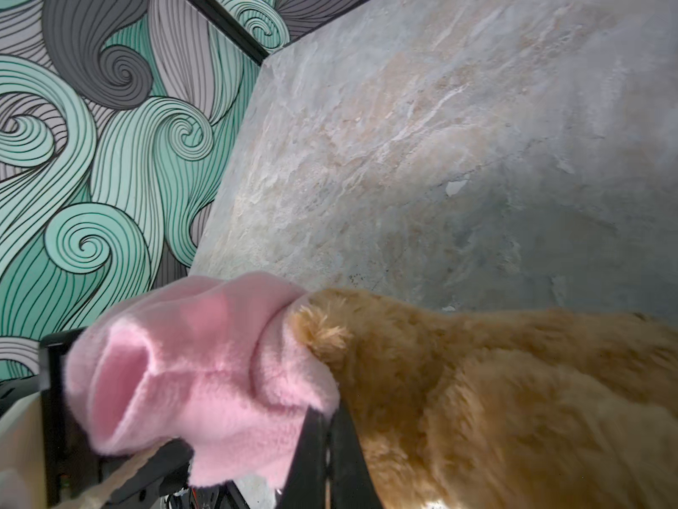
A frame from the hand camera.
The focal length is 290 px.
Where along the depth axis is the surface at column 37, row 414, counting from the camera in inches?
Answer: 4.8 inches
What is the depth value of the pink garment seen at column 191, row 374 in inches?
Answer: 4.0 inches
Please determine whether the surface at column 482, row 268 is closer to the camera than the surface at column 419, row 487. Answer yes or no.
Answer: no
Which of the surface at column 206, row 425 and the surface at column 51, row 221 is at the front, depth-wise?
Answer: the surface at column 206, row 425
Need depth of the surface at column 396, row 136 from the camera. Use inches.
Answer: 13.9 inches
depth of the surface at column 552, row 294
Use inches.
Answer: 8.6 inches
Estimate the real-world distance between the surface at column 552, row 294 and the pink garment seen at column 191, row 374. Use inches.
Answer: 9.5 inches
